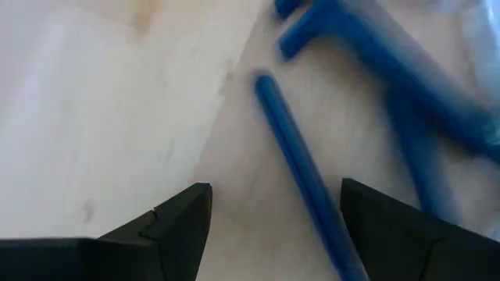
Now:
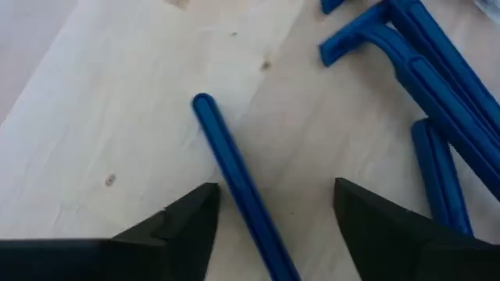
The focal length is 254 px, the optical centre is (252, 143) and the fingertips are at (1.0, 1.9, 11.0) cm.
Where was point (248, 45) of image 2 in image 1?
[210, 59]
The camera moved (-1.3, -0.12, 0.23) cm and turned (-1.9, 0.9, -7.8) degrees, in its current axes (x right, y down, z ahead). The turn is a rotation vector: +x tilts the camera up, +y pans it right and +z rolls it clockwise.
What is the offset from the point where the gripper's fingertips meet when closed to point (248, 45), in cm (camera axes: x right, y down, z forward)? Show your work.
Same point in image 1: (210, 59)
Lens distortion: small
Corrected for the turn = (210, 59) rotated by (1.9, -0.9, 7.8) degrees = (218, 44)
Disparity in x = 218 − 248 = -30 px
Pixels from centre = 218 − 252 = -34 px
Depth = (focal length × move right − pixels from centre × move ahead) / disparity = (254 × (-1.3) − (-34) × 0.23) / (-30) = (-330.2 − (-7.82)) / (-30) = -322.38 / (-30) = 10.7 cm
Right of the camera = (x − centre x) × depth / focal length = (248 − 252) × 10.7 / 254 = -0.2 cm
Down from the camera = (y − centre y) × depth / focal length = (45 − 143) × 10.7 / 254 = -4.1 cm
From the fingertips = (right, down, depth) − fingertips = (-0.2, -4.1, 10.7) − (1.0, 1.9, 11.0) = (-1.2, -6.0, -0.3) cm
Between the fingers? no
